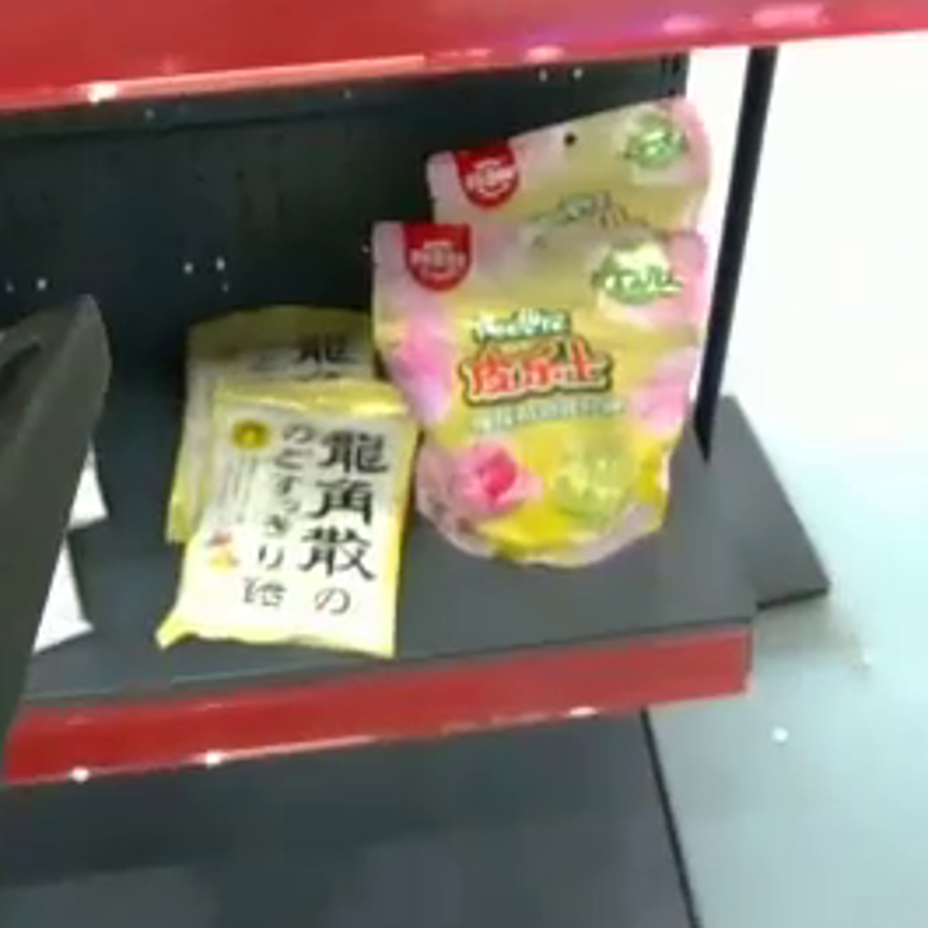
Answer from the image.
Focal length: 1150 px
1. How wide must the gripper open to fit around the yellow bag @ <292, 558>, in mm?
Close to 122 mm.
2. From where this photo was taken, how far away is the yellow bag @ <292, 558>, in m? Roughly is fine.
Estimated at 0.66 m.
